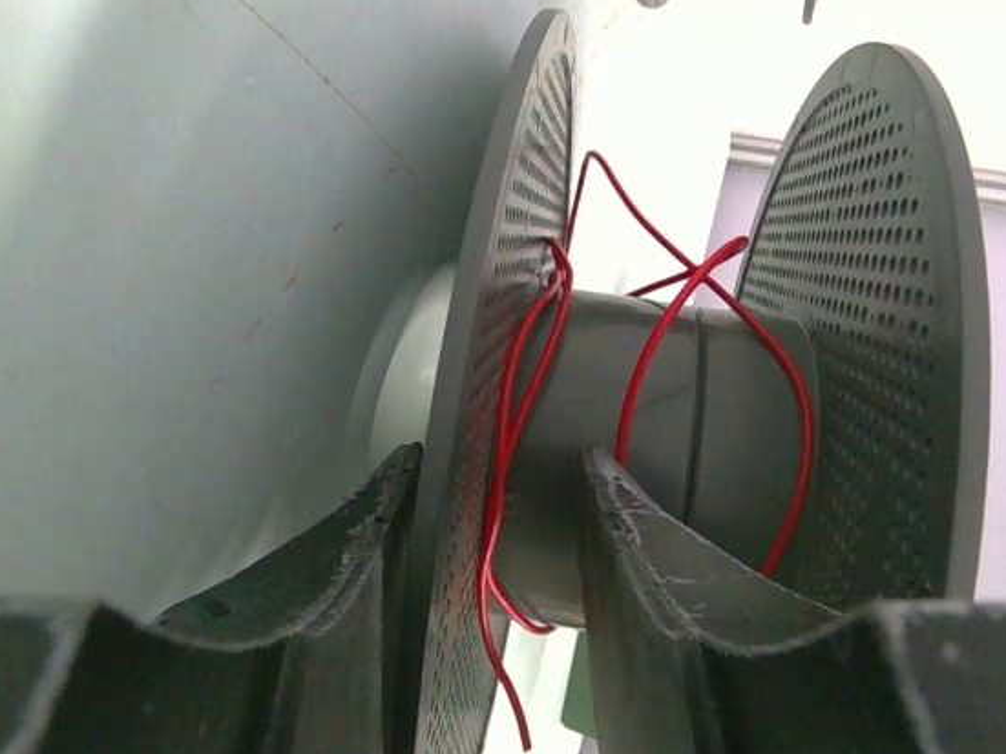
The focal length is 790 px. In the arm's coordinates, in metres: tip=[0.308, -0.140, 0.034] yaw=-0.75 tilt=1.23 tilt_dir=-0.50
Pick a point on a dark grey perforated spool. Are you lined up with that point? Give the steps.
Dark grey perforated spool: pixel (868, 245)
Where the gripper would land, going straight down: (503, 466)
Gap right in the picture ≈ 0.049 m
Gap up in the picture ≈ 0.032 m
Picture right, in the arm's axes = (cos(yaw), sin(yaw)) = (cos(-0.75), sin(-0.75)) = (0.732, -0.682)
Picture up, in the arm's axes = (-sin(yaw), cos(yaw)) = (0.682, 0.732)
Move = gap right × picture right + gap up × picture up = 0.049 × (0.732, -0.682) + 0.032 × (0.682, 0.732) = (0.058, -0.010) m
Target = tip + move = (0.308, -0.140) + (0.058, -0.010) = (0.366, -0.150) m
Distance to move = √(0.058² + (-0.010)²) = 0.059 m
Lined up (within 0.02 m)? 0.059 ≥ 0.02, so no
